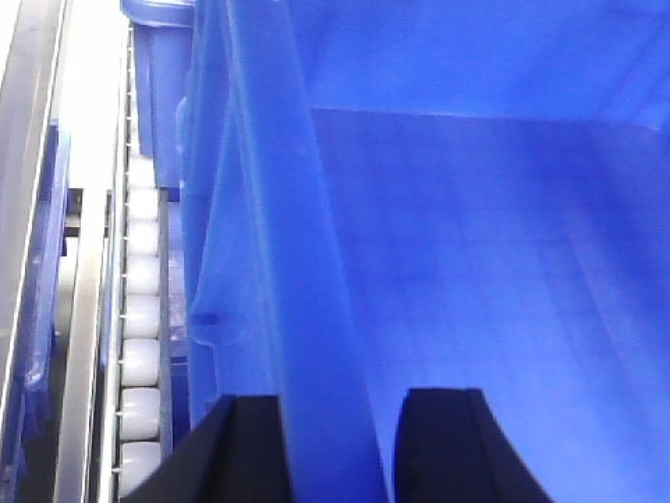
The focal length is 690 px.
is the spot at pixel (394,186) nearer to camera compared to the spot at pixel (556,428)
Return JSON.
Answer:
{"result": false}
The spot at pixel (532,13) is how far from the camera? In m, please. Return JSON.
Answer:
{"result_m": 0.333}
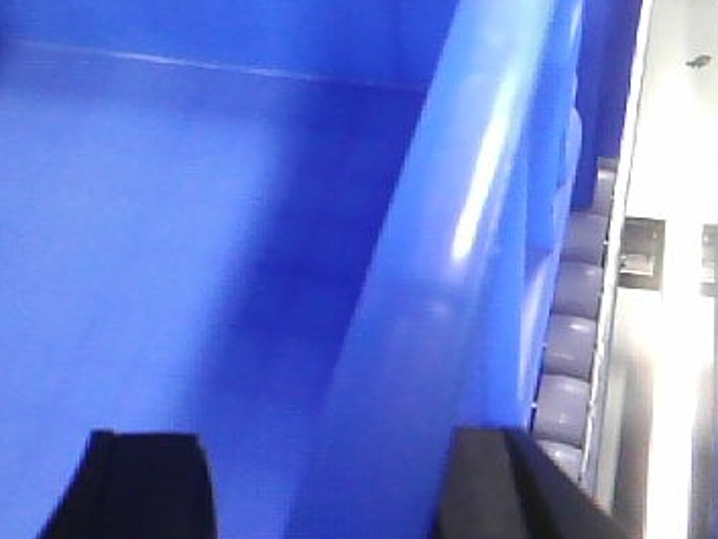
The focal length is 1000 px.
The spot at pixel (442,535) is how far from the camera? In m, please. Return JSON.
Answer:
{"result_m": 0.101}
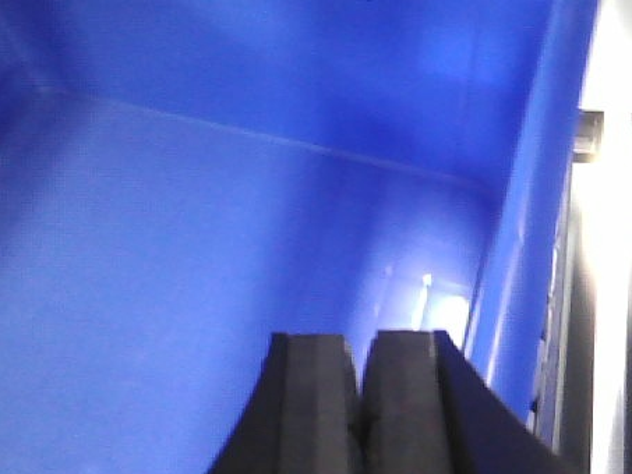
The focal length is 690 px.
The spot at pixel (81,329) is how far from the camera? In m, please. Return JSON.
Answer:
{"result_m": 0.362}
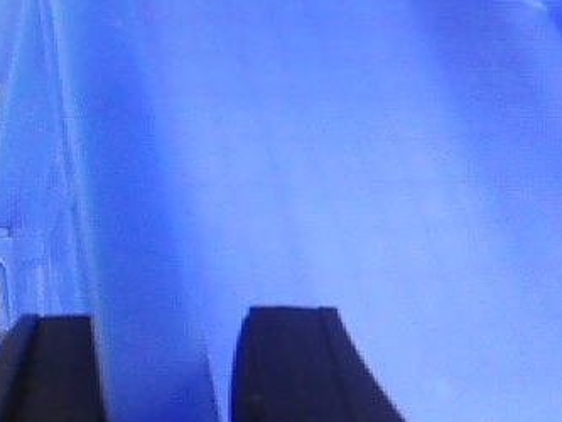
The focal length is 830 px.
The spot at pixel (120,37) is how far from the camera? In m, please. Return JSON.
Answer:
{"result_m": 0.113}
